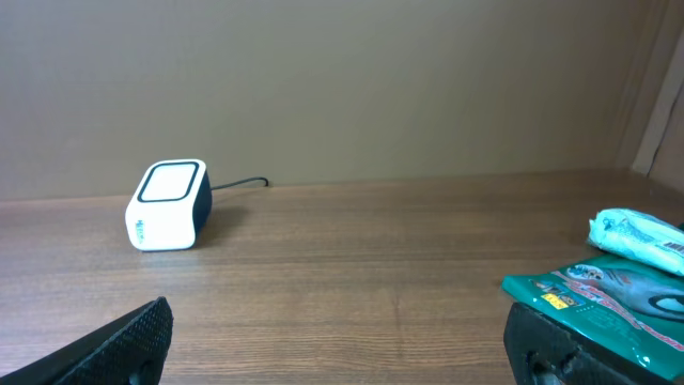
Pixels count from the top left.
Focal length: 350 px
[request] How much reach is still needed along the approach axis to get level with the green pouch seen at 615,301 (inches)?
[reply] 7.4 inches ahead.
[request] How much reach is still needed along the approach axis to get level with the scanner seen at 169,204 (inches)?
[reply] 13.0 inches ahead.
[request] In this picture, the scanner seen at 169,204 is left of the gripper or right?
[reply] Left for the scanner seen at 169,204.
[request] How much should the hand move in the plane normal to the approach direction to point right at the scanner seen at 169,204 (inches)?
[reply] Go 8.8 inches left and 5.2 inches down.
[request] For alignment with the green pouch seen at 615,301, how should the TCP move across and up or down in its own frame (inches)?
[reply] It's 10.4 inches right and 6.4 inches down.
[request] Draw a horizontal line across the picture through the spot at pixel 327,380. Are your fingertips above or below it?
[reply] In the picture, the fingertips are above the spot at pixel 327,380.
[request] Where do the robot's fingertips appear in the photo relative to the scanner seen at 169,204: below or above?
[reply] In the photo, the robot's fingertips are below the scanner seen at 169,204.
